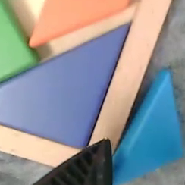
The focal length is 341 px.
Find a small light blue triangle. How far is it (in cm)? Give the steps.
Location: (149, 132)
Edge pixels: (131, 123), (183, 150)
Size in pixels = √((183 − 131)² + (150 − 123)²) = 59 px
Physical size ≈ 2.2 cm
Depth = focal length × physical size / size in pixels = 341 × 2.2 / 59 = 12.7 cm
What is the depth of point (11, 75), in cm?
11.7
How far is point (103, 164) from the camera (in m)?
0.11
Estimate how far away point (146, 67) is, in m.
0.12
